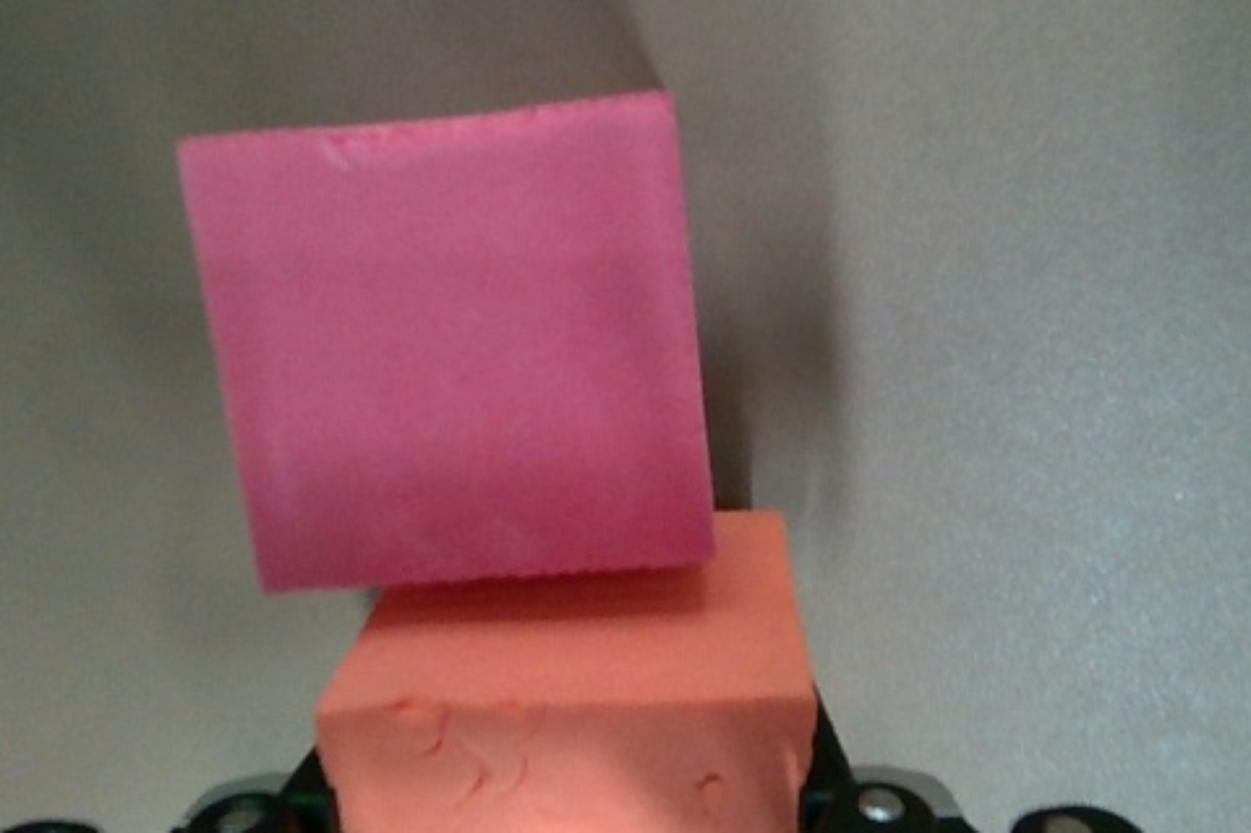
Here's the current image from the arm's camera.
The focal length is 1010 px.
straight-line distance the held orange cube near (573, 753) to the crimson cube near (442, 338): 2 inches
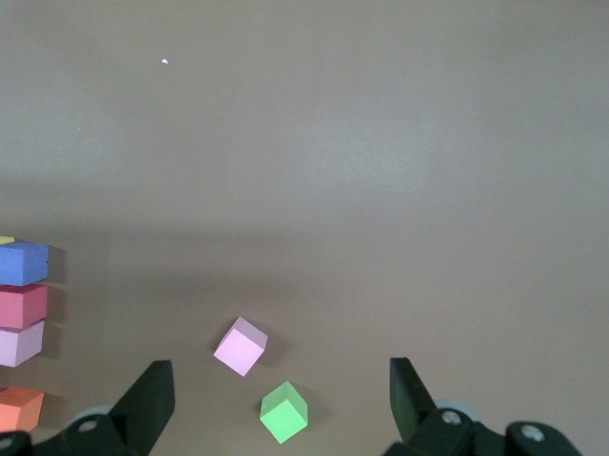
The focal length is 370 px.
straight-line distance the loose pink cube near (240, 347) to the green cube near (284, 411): 5 inches
